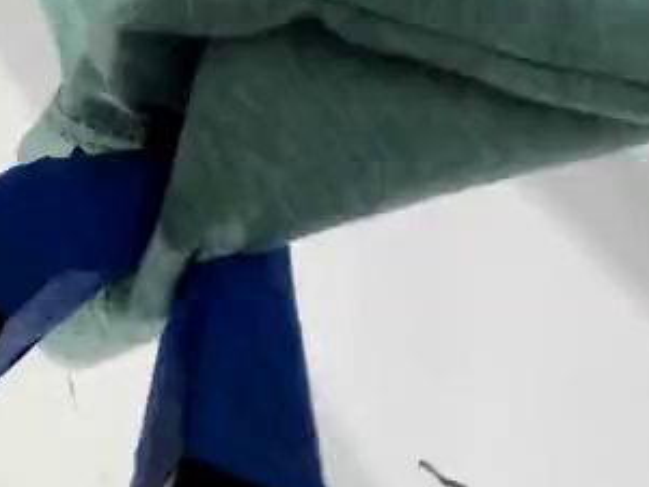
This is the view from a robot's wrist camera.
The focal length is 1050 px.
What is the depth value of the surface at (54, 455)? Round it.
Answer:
approximately 12in
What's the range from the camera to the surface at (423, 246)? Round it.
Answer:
approximately 8in
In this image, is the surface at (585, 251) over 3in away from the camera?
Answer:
yes
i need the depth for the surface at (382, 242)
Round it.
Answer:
approximately 8in
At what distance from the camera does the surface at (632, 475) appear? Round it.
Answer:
approximately 8in
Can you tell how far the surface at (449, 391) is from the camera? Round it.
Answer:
approximately 8in
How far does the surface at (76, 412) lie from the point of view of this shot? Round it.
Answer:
approximately 11in
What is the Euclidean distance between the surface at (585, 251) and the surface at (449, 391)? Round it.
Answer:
approximately 2in
